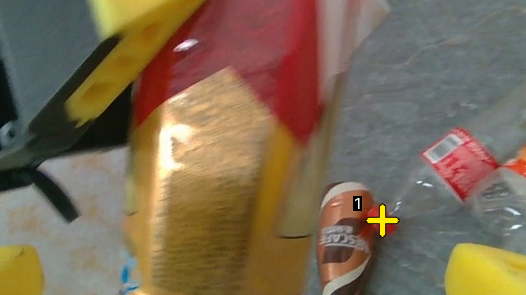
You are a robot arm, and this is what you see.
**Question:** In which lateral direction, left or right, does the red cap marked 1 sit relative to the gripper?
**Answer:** right

